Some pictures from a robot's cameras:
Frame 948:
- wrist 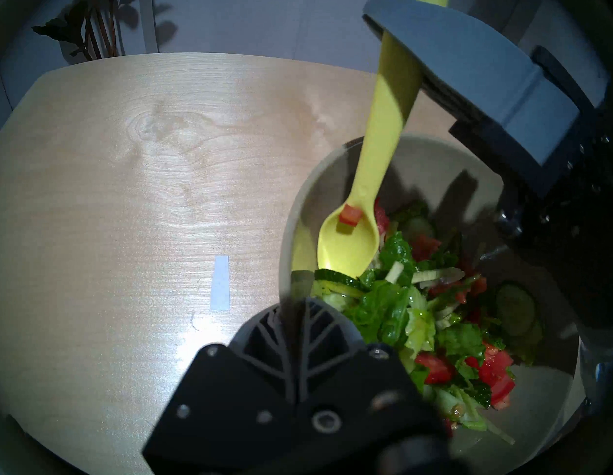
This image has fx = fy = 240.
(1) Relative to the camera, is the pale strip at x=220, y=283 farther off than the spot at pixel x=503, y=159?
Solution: Yes
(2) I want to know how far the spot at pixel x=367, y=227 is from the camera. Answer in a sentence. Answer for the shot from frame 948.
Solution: The distance from the camera to the spot at pixel x=367, y=227 is 0.149 m.
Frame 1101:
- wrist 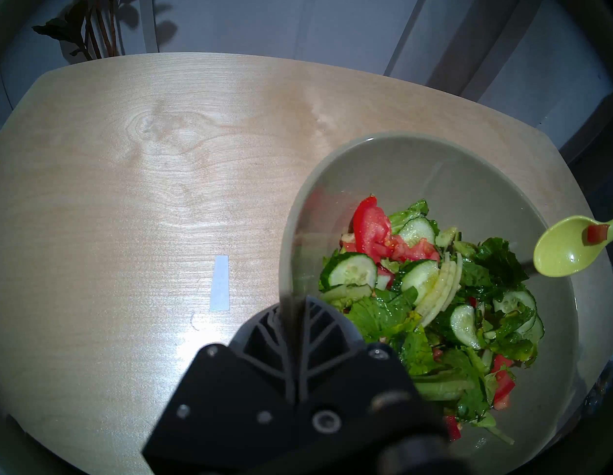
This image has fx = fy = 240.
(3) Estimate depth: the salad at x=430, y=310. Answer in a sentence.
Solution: Seen from the camera, the salad at x=430, y=310 lies at a depth of 0.137 m.
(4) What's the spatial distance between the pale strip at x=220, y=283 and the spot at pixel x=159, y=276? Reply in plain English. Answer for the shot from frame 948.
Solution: Straight-line distance, the pale strip at x=220, y=283 to the spot at pixel x=159, y=276: 0.044 m.
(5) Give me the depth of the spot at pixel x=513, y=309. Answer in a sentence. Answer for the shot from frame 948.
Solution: The z-distance from the camera to the spot at pixel x=513, y=309 is 0.165 m.
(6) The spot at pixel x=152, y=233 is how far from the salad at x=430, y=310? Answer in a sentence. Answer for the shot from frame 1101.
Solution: The real-world distance between the salad at x=430, y=310 and the spot at pixel x=152, y=233 is approximately 0.218 m.
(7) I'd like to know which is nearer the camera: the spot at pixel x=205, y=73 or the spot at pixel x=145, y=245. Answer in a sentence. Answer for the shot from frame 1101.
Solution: In the depth comparison of the spot at pixel x=205, y=73 and the spot at pixel x=145, y=245, the closer one is the spot at pixel x=145, y=245.
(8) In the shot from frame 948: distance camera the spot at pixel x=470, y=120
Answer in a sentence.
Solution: Along the camera's viewing axis, the spot at pixel x=470, y=120 is 0.082 m out.
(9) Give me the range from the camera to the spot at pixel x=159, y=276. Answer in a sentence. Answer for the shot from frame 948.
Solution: The distance from the camera to the spot at pixel x=159, y=276 is 0.163 m.
